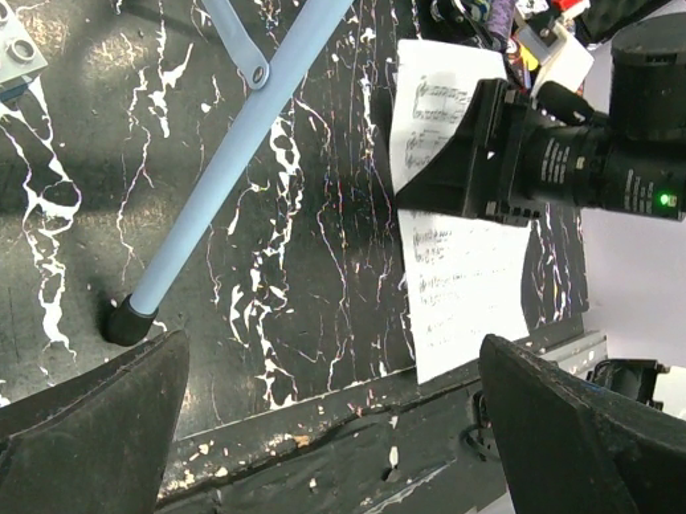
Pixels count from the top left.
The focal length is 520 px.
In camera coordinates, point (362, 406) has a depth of 408 millimeters.
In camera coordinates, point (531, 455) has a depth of 109 millimeters.
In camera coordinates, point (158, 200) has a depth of 296 millimeters.
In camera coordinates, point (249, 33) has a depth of 357 millimeters.
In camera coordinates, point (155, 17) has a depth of 308 millimeters.
